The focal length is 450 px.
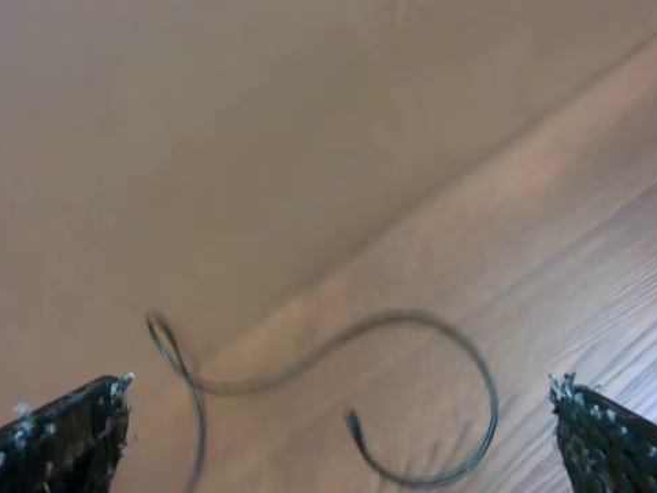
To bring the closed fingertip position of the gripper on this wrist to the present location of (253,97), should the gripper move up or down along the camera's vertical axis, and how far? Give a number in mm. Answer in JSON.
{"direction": "up", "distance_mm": 172}

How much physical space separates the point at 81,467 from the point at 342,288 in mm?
483

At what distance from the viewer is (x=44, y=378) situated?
1.852 ft

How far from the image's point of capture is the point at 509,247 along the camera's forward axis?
47.0 cm

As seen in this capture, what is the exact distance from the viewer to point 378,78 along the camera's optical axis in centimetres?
44.1

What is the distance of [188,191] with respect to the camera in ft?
1.502

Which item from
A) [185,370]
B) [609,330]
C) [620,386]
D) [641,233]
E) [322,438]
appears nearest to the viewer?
[620,386]

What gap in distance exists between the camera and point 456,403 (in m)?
0.416

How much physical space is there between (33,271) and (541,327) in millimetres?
507

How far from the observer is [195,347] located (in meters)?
0.611

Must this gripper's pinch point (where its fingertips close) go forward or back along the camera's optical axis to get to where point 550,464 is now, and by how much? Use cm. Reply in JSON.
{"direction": "forward", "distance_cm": 25.6}

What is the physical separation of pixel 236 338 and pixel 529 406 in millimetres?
381

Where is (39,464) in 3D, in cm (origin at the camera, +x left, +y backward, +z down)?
(4.5, -7.1, 3.4)

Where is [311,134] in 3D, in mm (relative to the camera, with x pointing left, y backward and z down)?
(17, -460, -115)

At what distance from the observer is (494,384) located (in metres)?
0.407

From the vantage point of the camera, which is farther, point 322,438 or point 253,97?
point 322,438

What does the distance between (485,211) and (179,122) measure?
0.340m

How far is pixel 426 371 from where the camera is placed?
1.469ft

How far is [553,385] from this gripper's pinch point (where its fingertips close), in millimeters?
354

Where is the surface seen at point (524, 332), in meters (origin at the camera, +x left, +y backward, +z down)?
(-0.188, -0.416, 0.082)

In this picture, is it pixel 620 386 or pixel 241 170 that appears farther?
pixel 241 170

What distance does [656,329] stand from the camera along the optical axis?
0.359m

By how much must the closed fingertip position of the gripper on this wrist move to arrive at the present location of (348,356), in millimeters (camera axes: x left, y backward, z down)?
(-20, -411, 91)

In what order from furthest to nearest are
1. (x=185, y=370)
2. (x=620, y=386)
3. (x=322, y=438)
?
(x=185, y=370)
(x=322, y=438)
(x=620, y=386)

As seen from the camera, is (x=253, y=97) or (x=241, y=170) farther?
(x=241, y=170)

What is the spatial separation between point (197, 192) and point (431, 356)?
0.964 ft

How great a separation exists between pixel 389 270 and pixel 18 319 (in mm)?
417
